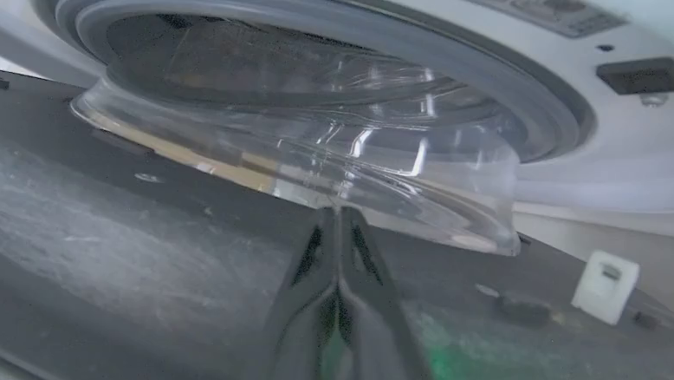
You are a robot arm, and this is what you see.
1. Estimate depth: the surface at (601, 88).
around 16.2 cm
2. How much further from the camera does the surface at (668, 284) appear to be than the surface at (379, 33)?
around 36.0 cm
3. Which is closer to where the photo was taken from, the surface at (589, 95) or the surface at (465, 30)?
the surface at (465, 30)
